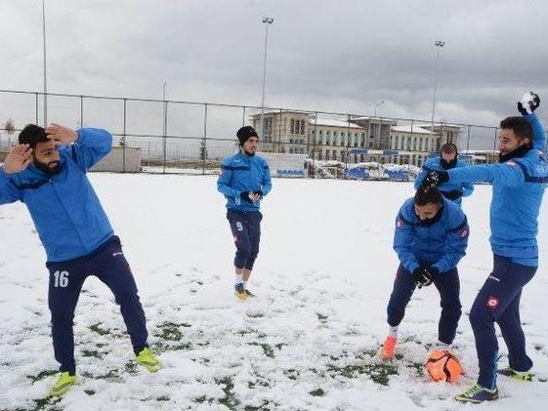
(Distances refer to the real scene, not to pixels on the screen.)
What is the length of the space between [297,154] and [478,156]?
760 inches

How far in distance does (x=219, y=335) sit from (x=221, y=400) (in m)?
1.11

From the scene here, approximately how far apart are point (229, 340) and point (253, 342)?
0.74 ft

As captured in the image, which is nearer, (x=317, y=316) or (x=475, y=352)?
(x=475, y=352)

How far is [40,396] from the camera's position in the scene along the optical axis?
3.05m

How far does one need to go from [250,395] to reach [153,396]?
0.67 m

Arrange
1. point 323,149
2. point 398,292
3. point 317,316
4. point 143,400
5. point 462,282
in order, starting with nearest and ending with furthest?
point 143,400 → point 398,292 → point 317,316 → point 462,282 → point 323,149

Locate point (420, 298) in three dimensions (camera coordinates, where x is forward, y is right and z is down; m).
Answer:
(5.48, 1.79, 1.13)

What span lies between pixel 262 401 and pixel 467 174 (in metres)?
2.04

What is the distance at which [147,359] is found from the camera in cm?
335

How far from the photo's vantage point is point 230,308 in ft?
16.2

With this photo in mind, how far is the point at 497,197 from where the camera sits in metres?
3.24

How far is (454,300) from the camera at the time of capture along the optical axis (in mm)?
3696

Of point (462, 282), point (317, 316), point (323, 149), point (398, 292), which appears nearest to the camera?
point (398, 292)

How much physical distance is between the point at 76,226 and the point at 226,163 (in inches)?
97.4

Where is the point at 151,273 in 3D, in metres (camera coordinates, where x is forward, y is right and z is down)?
(6.00, -1.64, 0.92)

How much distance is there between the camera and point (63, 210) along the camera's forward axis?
3037 mm

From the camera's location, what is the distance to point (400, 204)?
48.0 ft

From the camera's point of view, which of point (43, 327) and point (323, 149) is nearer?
point (43, 327)

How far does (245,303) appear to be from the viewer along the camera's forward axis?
16.7 ft

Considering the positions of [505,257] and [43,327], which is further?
[43,327]

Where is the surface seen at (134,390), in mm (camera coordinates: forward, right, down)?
(3170, -992, 1310)

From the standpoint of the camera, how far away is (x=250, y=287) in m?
5.67
